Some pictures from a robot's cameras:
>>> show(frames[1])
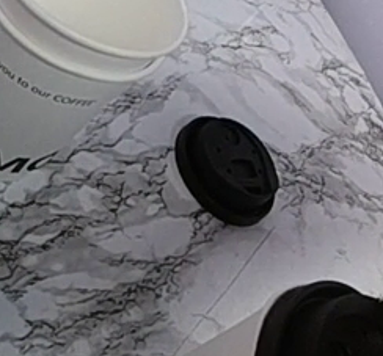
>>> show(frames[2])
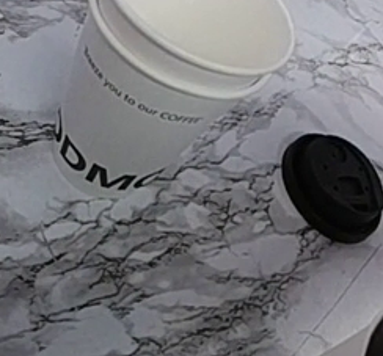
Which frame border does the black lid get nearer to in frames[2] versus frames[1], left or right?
right
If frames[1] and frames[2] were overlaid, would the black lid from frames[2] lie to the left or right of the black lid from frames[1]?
right
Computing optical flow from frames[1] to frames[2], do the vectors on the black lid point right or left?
right
